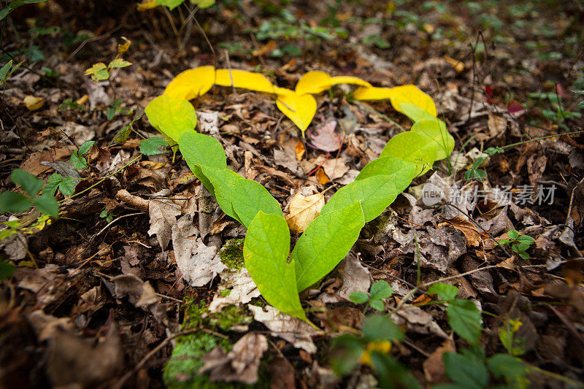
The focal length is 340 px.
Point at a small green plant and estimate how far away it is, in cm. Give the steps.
Location: (372, 352)
Edge pixels: (338, 336), (419, 385)
Size in the image = sqrt((419 - 338)^2 + (385 - 336)^2) = 95 px
Real size ≈ 8.9 cm
Depth = focal length * real size / size in the image = 340 * 8.9 / 95 = 31.9 cm
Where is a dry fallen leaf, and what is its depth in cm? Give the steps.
Location: (194, 254)
Edge pixels: (178, 220), (208, 282)
Size in the image = sqrt((208 - 178)^2 + (282 - 220)^2) = 69 px
Real size ≈ 9.3 cm
Depth = focal length * real size / size in the image = 340 * 9.3 / 69 = 45.8 cm
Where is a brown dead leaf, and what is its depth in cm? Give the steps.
Location: (236, 360)
Edge pixels: (199, 374), (267, 346)
Size in the image = sqrt((267 - 199)^2 + (374 - 346)^2) = 74 px
Real size ≈ 7.7 cm
Depth = focal length * real size / size in the image = 340 * 7.7 / 74 = 35.4 cm
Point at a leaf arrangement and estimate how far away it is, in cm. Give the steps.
Location: (266, 206)
Edge pixels: (150, 121), (404, 189)
Size in the image = sqrt((404 - 150)^2 + (189 - 121)^2) = 263 px
Real size ≈ 36.6 cm
Depth = focal length * real size / size in the image = 340 * 36.6 / 263 = 47.3 cm
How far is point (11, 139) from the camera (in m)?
0.570
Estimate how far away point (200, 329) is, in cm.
38.5
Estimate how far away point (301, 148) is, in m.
0.642
